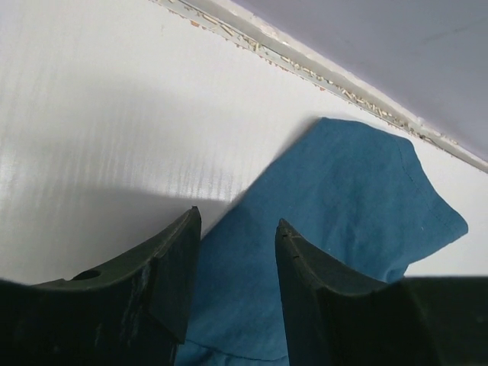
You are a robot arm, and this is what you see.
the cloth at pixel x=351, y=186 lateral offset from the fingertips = right 8 cm
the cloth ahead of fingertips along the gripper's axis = 4 cm
